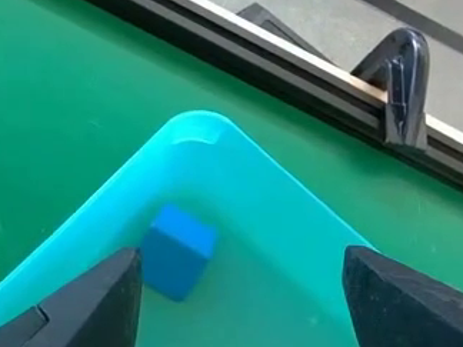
Q1. How far must I translate sideways so my jaws align with the teal bin seen at 200,146?
A1. The off-center distance of the teal bin seen at 200,146 from the gripper centerline is 1.5cm left.

Q2. Please estimate how far the teal bin seen at 200,146 lies ahead of the gripper tips along its pointing axis.
A2. The fingertips would come level with the teal bin seen at 200,146 after a forward move of 9.3cm.

Q3. wrist view, how much up or down to line the jaws with the teal bin seen at 200,146?
A3. To bring the jaws onto the teal bin seen at 200,146 vertically in the wrist view, the gripper should travel 0.6cm up.

